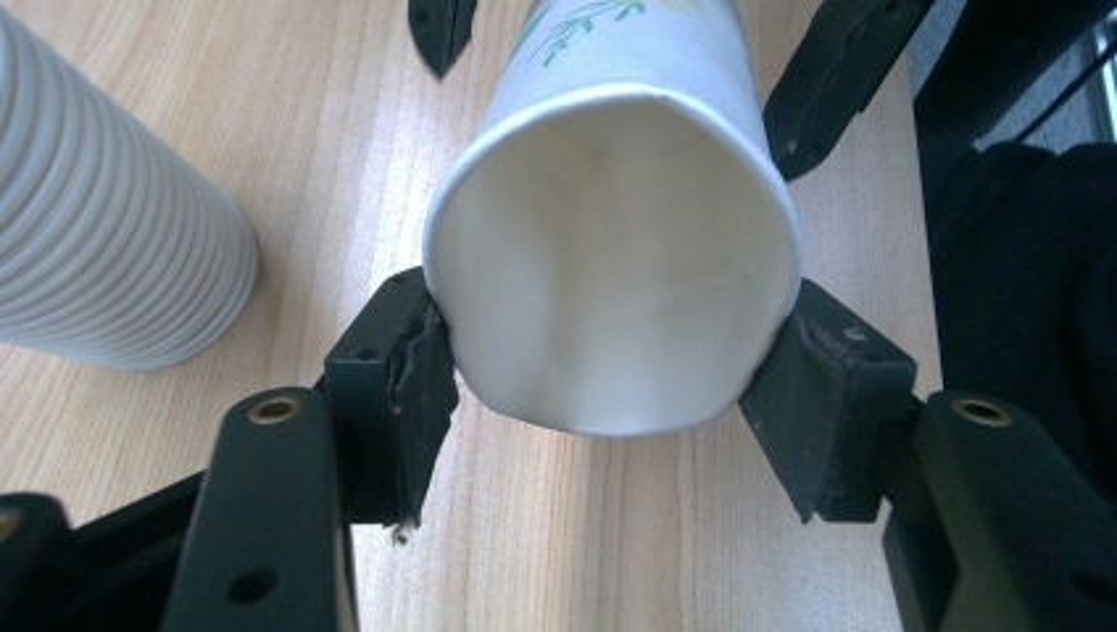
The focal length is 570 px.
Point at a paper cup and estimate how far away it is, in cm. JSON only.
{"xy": [609, 240], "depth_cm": 11.4}
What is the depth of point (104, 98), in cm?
14.5
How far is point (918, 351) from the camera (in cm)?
19.8
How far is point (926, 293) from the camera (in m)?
0.20
